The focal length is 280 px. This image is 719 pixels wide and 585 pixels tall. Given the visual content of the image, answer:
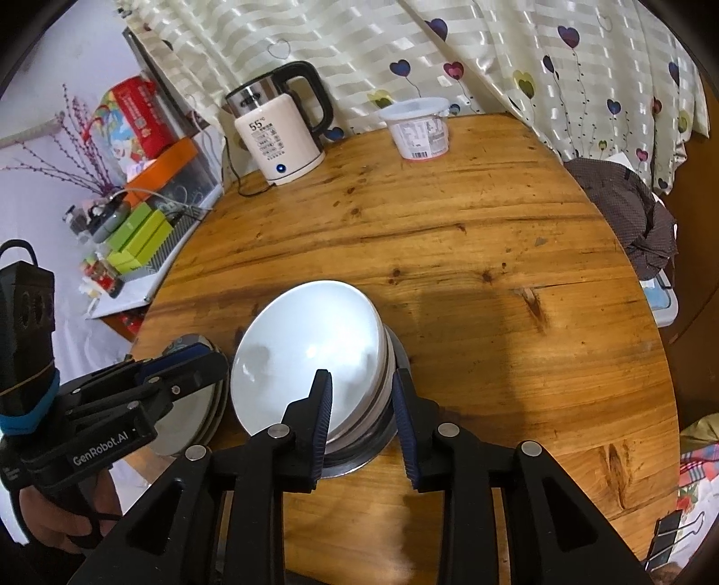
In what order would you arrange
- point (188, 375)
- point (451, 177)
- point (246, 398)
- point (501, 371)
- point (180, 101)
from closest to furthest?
point (188, 375) → point (246, 398) → point (501, 371) → point (451, 177) → point (180, 101)

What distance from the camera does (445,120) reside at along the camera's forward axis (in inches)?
13.70

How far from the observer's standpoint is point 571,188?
0.855 feet

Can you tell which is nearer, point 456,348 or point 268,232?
point 456,348

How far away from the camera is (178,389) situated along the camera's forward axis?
12.3cm

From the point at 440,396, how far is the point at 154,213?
2.531 ft

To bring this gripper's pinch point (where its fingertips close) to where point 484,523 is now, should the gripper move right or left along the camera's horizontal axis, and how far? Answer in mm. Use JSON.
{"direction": "right", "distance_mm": 26}

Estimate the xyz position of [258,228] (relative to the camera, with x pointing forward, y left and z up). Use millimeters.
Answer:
(445, 175, 134)

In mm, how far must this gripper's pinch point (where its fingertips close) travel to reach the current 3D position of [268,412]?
70

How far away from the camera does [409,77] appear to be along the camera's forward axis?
1.550ft

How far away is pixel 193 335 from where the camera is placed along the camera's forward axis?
11.29 inches

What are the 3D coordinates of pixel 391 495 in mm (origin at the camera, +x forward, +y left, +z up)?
(160, -23, -132)

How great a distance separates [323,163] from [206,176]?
49.0 centimetres

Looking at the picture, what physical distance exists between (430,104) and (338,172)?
211mm

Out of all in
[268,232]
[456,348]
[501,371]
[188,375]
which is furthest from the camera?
[268,232]

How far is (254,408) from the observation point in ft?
0.509

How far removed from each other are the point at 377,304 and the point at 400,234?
0.323 ft

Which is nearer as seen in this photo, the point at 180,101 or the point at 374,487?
the point at 374,487

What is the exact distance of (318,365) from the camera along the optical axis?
17.5cm

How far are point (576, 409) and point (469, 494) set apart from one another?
162 millimetres

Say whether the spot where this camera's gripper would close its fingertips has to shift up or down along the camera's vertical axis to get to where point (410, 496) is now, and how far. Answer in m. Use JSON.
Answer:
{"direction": "down", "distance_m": 0.095}

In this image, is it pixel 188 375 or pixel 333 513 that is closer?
pixel 188 375

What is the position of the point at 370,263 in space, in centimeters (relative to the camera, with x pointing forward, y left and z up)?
(29.8, -1.3, 4.6)

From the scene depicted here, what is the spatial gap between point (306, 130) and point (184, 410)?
533 millimetres

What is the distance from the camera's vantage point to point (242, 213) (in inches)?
20.33

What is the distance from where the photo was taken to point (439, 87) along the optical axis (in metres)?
0.483

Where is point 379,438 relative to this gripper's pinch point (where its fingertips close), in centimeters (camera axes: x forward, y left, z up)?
(1.7, -1.0, -4.0)
